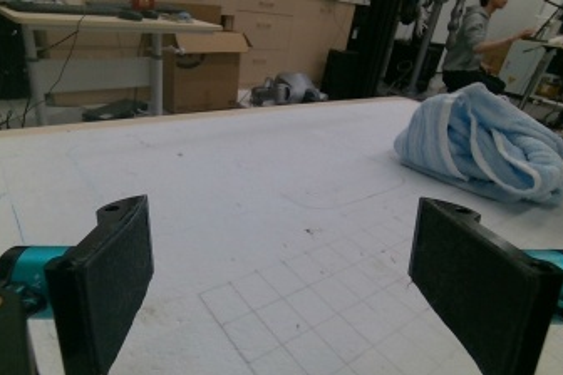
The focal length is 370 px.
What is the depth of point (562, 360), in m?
0.184
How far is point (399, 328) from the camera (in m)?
0.191
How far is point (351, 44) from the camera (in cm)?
329.1
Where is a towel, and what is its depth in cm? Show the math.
Pixel: (471, 141)
Edges: (472, 191), (509, 105)
Size in the image = sqrt((509 - 472)**2 + (191 - 105)**2) = 94 px
Actual size ~ 8.4 cm
Distance from the camera = focal length * actual size / size in the image = 370 * 8.4 / 94 = 33.1 cm
